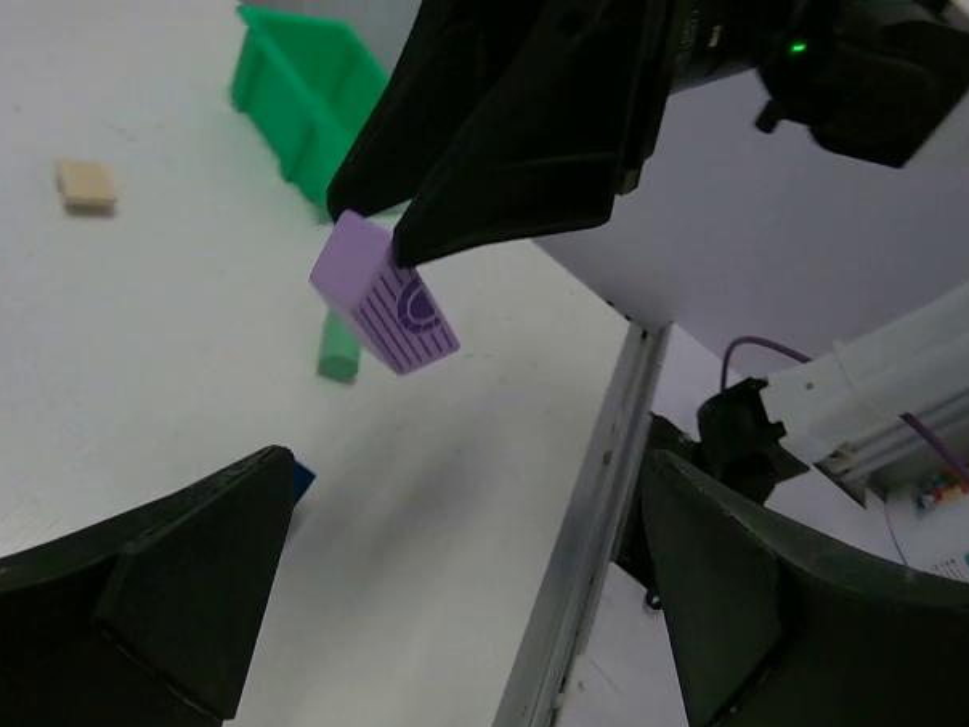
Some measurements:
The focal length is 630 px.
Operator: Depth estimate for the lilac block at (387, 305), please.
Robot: about 7.9 in
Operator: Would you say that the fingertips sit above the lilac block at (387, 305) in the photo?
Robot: no
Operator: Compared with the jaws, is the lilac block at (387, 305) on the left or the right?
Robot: left
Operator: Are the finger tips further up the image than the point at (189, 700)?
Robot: yes
